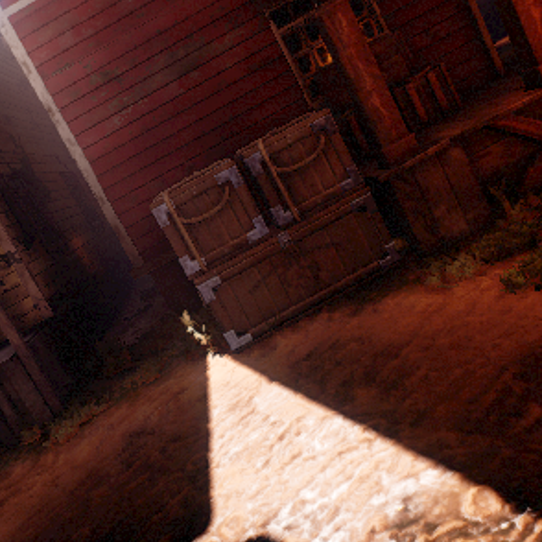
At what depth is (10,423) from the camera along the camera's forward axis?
683 centimetres

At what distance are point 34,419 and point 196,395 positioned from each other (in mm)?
2567

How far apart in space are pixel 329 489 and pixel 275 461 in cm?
60

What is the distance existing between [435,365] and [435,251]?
2.34m

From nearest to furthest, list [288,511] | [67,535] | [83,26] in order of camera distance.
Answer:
1. [288,511]
2. [67,535]
3. [83,26]

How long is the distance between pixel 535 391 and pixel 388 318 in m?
1.97

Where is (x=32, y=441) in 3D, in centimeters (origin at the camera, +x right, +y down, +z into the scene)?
(-284, 203, 669)

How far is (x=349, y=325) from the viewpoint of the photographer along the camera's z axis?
17.8 ft

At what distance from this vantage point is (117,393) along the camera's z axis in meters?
6.94

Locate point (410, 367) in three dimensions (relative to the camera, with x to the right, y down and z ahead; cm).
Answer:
(94, 67, 421)

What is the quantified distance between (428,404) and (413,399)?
149mm

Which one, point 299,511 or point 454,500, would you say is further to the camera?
point 299,511

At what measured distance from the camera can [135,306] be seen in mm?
12264

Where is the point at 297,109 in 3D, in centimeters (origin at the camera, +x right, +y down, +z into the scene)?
(34, -230, 856)

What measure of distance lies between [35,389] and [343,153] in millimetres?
4468

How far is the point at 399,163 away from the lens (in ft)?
19.7

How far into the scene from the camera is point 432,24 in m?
8.58

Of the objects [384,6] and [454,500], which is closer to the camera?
[454,500]

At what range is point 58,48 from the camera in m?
8.03

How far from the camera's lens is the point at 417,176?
238 inches

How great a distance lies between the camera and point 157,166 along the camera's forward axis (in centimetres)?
847

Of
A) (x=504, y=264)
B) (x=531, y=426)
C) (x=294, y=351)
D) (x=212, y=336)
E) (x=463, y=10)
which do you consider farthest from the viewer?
(x=463, y=10)
